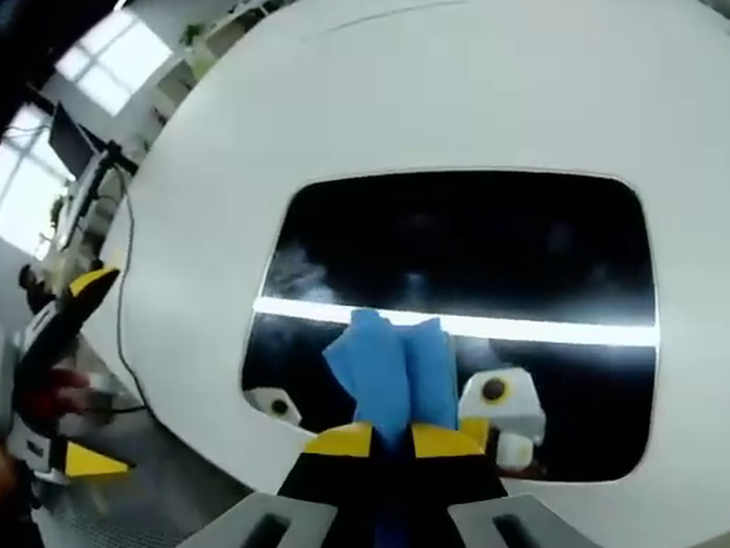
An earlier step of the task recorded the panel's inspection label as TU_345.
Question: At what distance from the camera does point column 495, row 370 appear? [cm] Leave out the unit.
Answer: 11.7

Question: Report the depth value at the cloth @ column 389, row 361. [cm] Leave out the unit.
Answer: 10.7

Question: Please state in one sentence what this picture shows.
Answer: A gripper with yellow-tipped fingers holds a blue cloth against a dark, glossy panel on a white surface.

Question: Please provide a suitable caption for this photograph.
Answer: A robotic gripper holding a blue cloth over a shiny black panel.

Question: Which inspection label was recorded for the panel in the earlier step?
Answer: The recorded inspection label was TU_345.

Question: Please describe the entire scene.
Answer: A gripper with black and yellow fingers holds a folded blue cloth over a dark, reflective panel that rests on a white table with a curved edge. A bright strip of light is reflected across the panel. To the left, another yellow-tipped gripper, a cable and bright windows are visible.

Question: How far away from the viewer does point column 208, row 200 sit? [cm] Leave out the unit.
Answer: 28.3

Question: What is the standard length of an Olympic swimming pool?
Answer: An Olympic swimming pool is 50 metres long.

